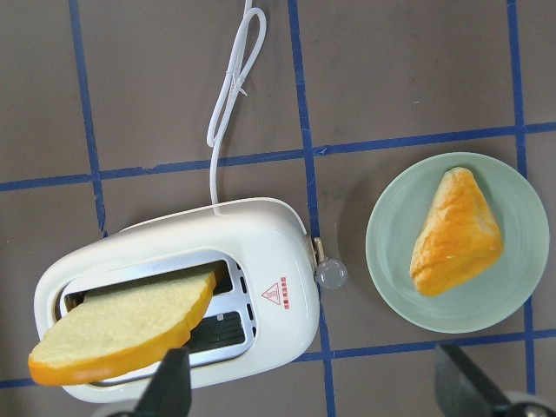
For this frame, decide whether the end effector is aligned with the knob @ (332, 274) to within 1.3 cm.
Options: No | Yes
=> No
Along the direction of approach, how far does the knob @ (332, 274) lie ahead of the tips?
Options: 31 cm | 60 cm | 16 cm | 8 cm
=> 16 cm
